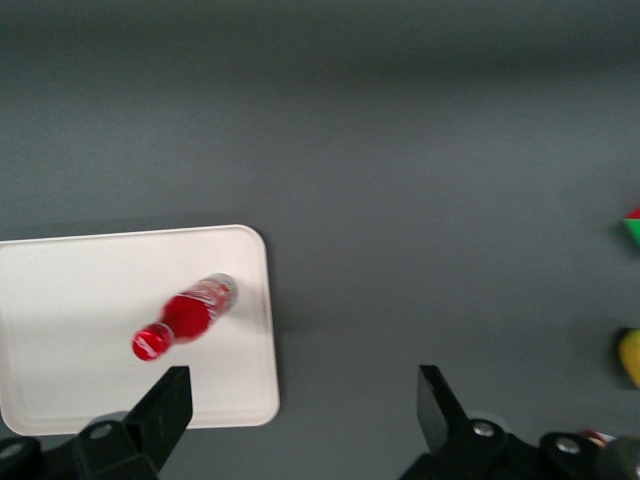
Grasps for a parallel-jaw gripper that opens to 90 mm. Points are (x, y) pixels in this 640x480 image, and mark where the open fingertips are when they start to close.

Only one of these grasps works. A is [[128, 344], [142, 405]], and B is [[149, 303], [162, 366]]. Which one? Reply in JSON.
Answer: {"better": "B", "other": "misses"}

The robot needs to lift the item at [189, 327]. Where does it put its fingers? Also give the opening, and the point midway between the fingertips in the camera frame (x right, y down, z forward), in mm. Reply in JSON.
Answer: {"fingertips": [[156, 306], [168, 360]], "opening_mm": 49, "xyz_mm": [-142, 82, 336]}

